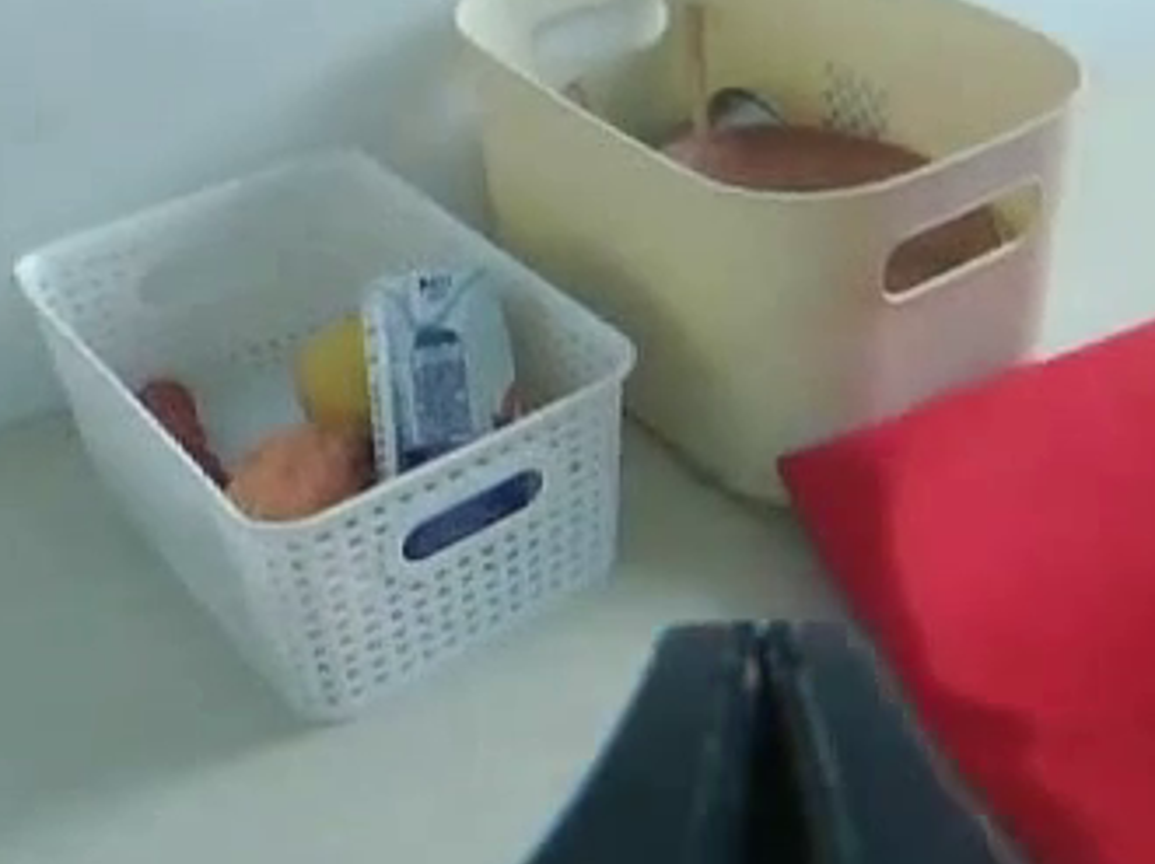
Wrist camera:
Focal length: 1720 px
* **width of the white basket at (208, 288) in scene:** 17.5 centimeters.
